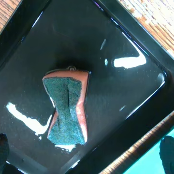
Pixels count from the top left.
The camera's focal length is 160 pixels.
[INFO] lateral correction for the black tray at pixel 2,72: Left.
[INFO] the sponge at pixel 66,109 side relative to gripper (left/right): Left.
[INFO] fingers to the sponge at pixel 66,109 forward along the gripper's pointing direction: 7.9 cm.
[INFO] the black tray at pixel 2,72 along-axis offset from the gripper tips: 11.5 cm.
